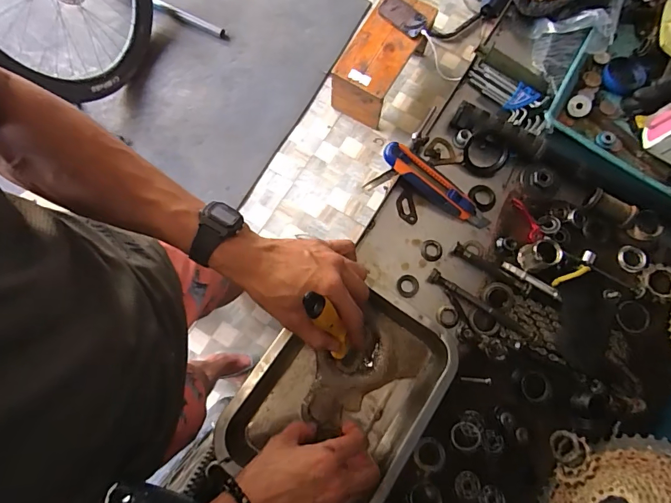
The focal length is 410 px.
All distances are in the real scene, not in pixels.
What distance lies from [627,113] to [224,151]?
4.146 ft

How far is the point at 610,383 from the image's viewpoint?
48.2cm

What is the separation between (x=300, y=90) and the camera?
5.304 feet

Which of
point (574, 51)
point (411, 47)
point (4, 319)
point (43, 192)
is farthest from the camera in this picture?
point (411, 47)

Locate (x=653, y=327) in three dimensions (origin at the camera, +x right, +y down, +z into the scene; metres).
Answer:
(0.390, 0.093, 0.506)

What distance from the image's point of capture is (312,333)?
1.347ft

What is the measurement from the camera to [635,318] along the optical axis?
51.1cm

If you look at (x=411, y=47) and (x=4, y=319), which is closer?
(x=4, y=319)

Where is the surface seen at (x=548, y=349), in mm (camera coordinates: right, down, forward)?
(260, 120, 504)

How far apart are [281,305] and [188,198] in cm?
13.4

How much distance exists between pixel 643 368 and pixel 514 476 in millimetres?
203

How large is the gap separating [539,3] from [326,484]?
26.50 inches

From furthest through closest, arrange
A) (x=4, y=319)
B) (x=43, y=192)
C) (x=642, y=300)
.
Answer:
(x=642, y=300) > (x=43, y=192) > (x=4, y=319)

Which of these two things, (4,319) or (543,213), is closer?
(4,319)

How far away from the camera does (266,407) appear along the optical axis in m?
0.482

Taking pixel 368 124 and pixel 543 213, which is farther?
pixel 368 124

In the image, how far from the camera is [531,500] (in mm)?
468

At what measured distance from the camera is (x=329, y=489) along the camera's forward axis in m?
0.362

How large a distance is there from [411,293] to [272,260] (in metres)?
0.209

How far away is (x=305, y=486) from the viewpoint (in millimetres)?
356

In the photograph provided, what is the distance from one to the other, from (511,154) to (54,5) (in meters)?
1.635

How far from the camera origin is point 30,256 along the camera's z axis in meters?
0.294

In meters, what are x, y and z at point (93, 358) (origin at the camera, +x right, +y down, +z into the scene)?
(-0.199, 0.088, 0.339)
